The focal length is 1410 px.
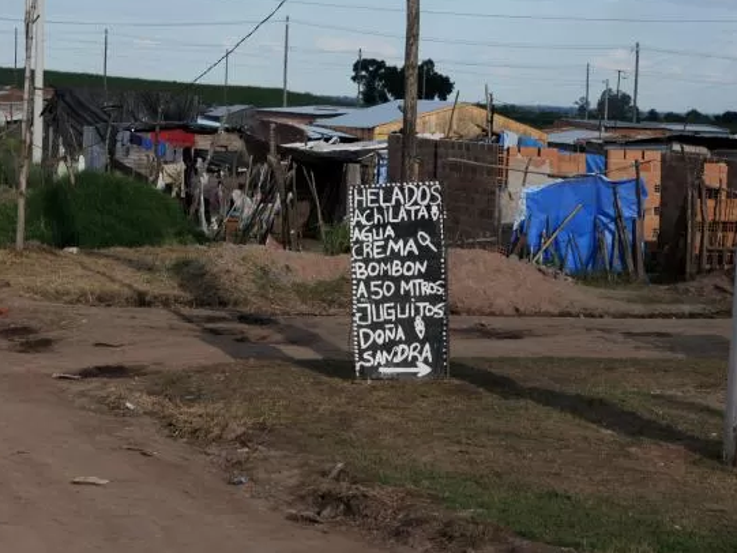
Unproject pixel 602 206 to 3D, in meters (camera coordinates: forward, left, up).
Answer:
(26.16, -4.35, 1.30)

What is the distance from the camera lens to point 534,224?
25831 millimetres

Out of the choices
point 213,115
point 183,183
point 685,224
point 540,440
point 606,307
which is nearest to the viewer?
point 540,440

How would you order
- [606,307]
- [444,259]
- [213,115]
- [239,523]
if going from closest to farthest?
[239,523] < [444,259] < [606,307] < [213,115]

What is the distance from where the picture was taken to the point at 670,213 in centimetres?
2674

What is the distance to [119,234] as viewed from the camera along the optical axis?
991 inches

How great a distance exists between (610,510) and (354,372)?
5.40 m

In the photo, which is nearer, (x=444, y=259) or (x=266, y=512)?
(x=266, y=512)

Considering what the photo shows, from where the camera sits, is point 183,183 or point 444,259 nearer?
point 444,259

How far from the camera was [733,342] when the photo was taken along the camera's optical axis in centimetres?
1020

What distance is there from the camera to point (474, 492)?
29.3 feet

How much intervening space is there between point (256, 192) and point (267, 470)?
1853 centimetres

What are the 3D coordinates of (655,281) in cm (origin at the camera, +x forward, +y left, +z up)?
(2611, -532, -9)

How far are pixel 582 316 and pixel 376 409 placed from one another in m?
9.17

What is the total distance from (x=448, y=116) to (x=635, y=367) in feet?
92.6

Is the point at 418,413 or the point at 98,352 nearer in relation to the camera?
the point at 418,413

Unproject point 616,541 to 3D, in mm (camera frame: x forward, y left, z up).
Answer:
(7680, -1343, -1435)

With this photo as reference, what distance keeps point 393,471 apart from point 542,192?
659 inches

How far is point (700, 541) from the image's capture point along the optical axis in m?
7.81

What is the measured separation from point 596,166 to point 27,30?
11700 millimetres

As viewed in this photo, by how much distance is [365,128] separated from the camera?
41.7m

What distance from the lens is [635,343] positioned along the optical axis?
57.3 ft

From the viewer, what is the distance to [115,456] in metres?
9.95
